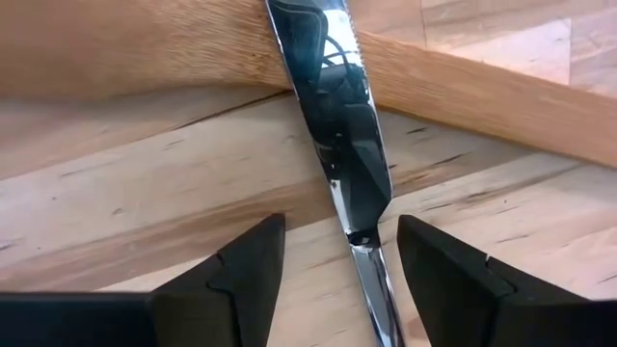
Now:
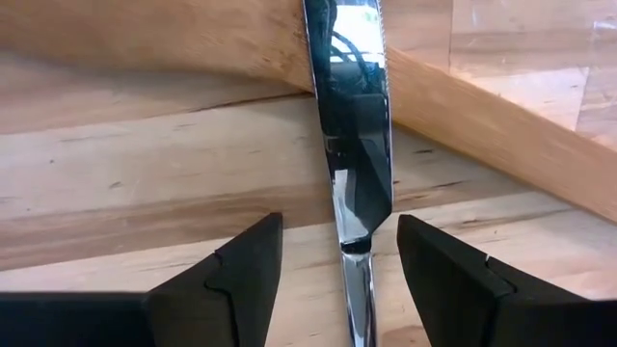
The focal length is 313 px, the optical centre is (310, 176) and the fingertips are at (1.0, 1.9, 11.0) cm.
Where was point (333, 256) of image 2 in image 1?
[343, 250]
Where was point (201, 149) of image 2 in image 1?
[193, 164]
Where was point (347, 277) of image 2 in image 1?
[360, 270]
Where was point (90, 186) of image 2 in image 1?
[93, 216]
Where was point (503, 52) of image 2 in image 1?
[479, 17]
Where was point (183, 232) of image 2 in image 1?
[191, 248]
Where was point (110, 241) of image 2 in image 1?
[122, 267]
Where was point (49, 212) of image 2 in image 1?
[59, 247]
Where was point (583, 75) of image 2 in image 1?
[567, 26]
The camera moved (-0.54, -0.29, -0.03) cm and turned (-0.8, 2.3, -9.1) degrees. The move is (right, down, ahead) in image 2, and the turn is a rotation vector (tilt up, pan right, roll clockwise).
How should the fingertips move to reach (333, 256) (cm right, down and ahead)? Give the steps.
Match in image 1: (343, 250)
Lens distortion: small
Without the rotation = (343, 250) rotated by (0.8, -2.3, 9.1) degrees = (319, 248)
Disparity in x = 319 - 333 = -14 px
Pixels from centre = 319 - 310 = 9 px
Depth = (focal length · move right - pixels from centre · move ahead) / disparity = (313 · (-0.54) - 9 · (-0.03)) / (-14) = (-169.02 - (-0.27)) / (-14) = -168.75 / (-14) = 12.1 cm
Right of the camera = (x - centre x) · depth / focal length = (333 - 310) · 12.1 / 313 = 0.9 cm
Down from the camera = (y - centre y) · depth / focal length = (256 - 176) · 12.1 / 313 = 3.1 cm
Offset = (right, down, depth) - fingertips = (0.9, 3.1, 12.1) - (1.0, 1.9, 11.0) = (-0.1, 1.2, 1.1) cm
Between the fingers? maybe
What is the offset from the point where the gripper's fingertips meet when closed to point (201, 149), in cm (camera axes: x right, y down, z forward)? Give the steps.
Match in image 1: (193, 164)
Lens distortion: small
Without the rotation = (193, 164) rotated by (0.8, -2.3, 9.1) degrees = (182, 140)
Disparity in x = 182 - 201 = -19 px
Pixels from centre = 182 - 310 = -128 px
Depth = (focal length · move right - pixels from centre · move ahead) / disparity = (313 · (-0.54) - (-128) · (-0.03)) / (-19) = (-169.02 - 3.84) / (-19) = -172.86 / (-19) = 9.1 cm
Right of the camera = (x - centre x) · depth / focal length = (201 - 310) · 9.1 / 313 = -3.2 cm
Down from the camera = (y - centre y) · depth / focal length = (149 - 176) · 9.1 / 313 = -0.8 cm
Offset = (right, down, depth) - fingertips = (-3.2, -0.8, 9.1) - (1.0, 1.9, 11.0) = (-4.2, -2.7, -1.9) cm
Between the fingers? no
